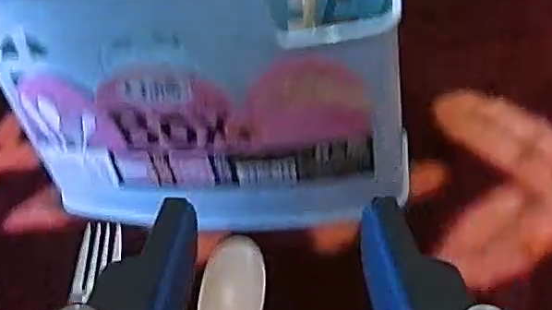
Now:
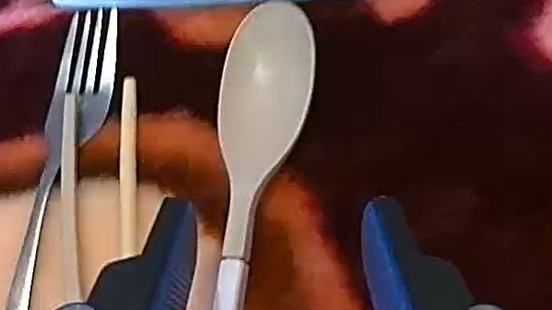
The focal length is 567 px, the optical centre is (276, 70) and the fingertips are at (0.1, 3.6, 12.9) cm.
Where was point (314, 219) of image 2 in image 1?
out of view
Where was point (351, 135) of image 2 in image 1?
out of view
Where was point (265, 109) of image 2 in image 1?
out of view
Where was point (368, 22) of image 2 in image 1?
[308, 254]
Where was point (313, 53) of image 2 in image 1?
[264, 280]
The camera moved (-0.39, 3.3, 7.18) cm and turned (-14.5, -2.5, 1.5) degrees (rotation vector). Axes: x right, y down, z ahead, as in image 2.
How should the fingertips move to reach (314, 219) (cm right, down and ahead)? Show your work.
Match in image 1: out of view, so can't triangulate
Depth by eye ≈ 14.2 cm
Right of the camera = (x - centre x) × depth / focal length = (314 - 276) × 14.2 / 567 = 1.0 cm
Down from the camera = (y - centre y) × depth / focal length = (219 - 70) × 14.2 / 567 = 3.7 cm
From the fingertips = (right, down, depth) - fingertips = (1.0, 3.7, 14.2) - (0.1, 3.6, 12.9) = (0.9, 0.1, 1.3) cm
Would closing now pinch that exact spot? maybe
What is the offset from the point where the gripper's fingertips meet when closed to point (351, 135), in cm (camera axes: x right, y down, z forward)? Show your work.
Match in image 1: out of view, so can't triangulate
Depth by eye ≈ 15.7 cm
Right of the camera = (x - centre x) × depth / focal length = (351 - 276) × 15.7 / 567 = 2.1 cm
Down from the camera = (y - centre y) × depth / focal length = (135 - 70) × 15.7 / 567 = 1.8 cm
From the fingertips = (right, down, depth) - fingertips = (2.1, 1.8, 15.7) - (0.1, 3.6, 12.9) = (2.0, -1.8, 2.8) cm
Would closing now pinch that exact spot? no
